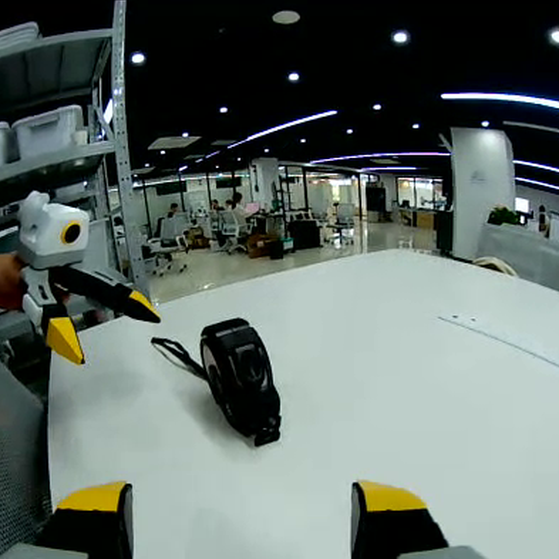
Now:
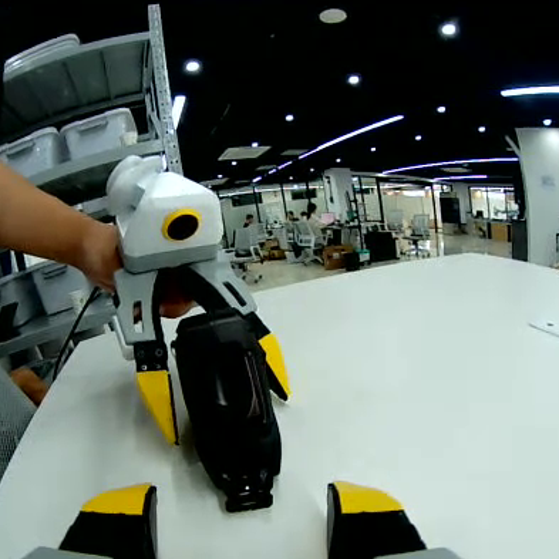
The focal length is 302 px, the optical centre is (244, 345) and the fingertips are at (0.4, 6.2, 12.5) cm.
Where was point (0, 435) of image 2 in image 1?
[18, 432]
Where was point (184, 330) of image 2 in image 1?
[212, 333]
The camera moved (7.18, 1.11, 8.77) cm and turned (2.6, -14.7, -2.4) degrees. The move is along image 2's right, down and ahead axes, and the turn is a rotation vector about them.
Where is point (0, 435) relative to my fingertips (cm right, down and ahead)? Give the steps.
Same point in image 1: (18, 432)
Lens distortion: too large to triangulate
Depth by eye ~ 21.8 cm
Right of the camera ~ -24.3 cm
Down from the camera ~ 9.1 cm
Offset = (right, down, depth) - fingertips = (-24.3, 9.1, 21.8) - (0.4, 6.2, 12.5) = (-24.7, 2.9, 9.3) cm
Is that point where the fingertips would close? no
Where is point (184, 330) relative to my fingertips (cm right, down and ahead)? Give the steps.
Same point in image 1: (212, 333)
Lens distortion: small
Without the rotation = (212, 333) rotated by (-2.6, 14.7, 2.4) degrees = (290, 347)
Shift in x = 290 - 184 = 106 px
Pixels from centre = 290 - 244 = 46 px
Depth = (focal length * move right - pixels from centre * move ahead) / shift = (302 * 7.18 - 46 * 8.77) / 106 = (2168.36 - 403.42) / 106 = 1764.94 / 106 = 16.7 cm
Right of the camera = (x - centre x) * depth / focal length = (184 - 244) * 16.7 / 302 = -3.3 cm
Down from the camera = (y - centre y) * depth / focal length = (330 - 345) * 16.7 / 302 = -0.8 cm
Offset = (right, down, depth) - fingertips = (-3.3, -0.8, 16.7) - (0.4, 6.2, 12.5) = (-3.7, -7.0, 4.2) cm
Is that point where the fingertips would close? no
